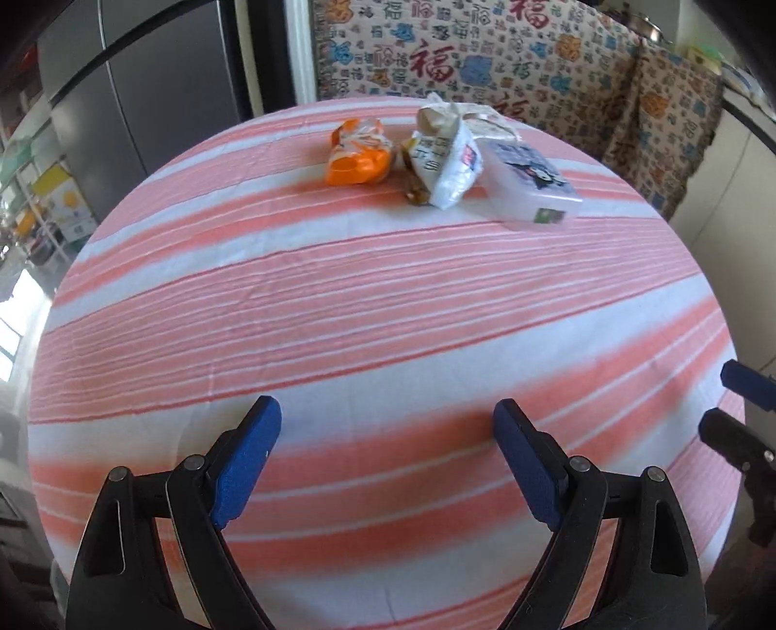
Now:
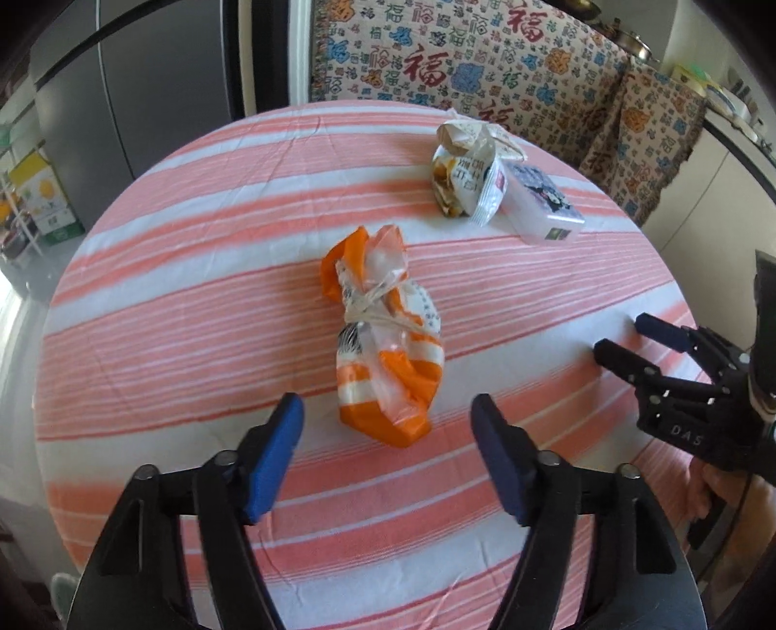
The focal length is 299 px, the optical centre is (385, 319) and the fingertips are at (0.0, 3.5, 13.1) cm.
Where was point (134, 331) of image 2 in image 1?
[102, 331]
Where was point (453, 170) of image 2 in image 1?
[412, 151]
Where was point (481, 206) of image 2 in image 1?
[444, 186]
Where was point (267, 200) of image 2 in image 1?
[232, 203]
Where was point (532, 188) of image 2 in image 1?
[516, 165]
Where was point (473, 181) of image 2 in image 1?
[435, 160]
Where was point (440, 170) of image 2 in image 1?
[404, 154]
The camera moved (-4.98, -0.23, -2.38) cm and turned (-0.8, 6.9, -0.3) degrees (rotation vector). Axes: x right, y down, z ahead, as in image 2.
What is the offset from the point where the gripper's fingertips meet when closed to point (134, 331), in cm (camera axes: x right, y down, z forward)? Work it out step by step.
Same point in image 1: (102, 331)
Lens distortion: too large to triangulate
Depth by eye ≈ 13.0 cm
Right of the camera ≈ -14.8 cm
Down from the camera ≈ 0.7 cm
Offset = (right, down, depth) − fingertips = (-14.8, 0.7, 13.0) − (0.0, 3.5, 13.1) = (-14.8, -2.8, -0.1) cm
Between the fingers? no
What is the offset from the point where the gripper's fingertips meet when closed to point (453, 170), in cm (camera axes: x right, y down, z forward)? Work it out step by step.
Same point in image 1: (412, 151)
Lens distortion: noticeable, but triangulation still works here
With the camera's turn undone = (412, 151) rotated by (0.8, -6.9, 0.3) degrees = (377, 146)
Shift in x = 377 − 453 = -76 px
Pixels from centre = 377 − 385 = -8 px
Depth = (focal length × move right − pixels from centre × move ahead) / shift = (299 × (-4.98) − (-8) × (-2.38)) / (-76) = (-1489.02 − 19.04) / (-76) = -1508.06 / (-76) = 19.8 cm
Right of the camera ≈ 5.1 cm
Down from the camera ≈ -11.0 cm
Offset = (right, down, depth) − fingertips = (5.1, -11.0, 19.8) − (0.0, 3.5, 13.1) = (5.1, -14.5, 6.7) cm
Between the fingers? no
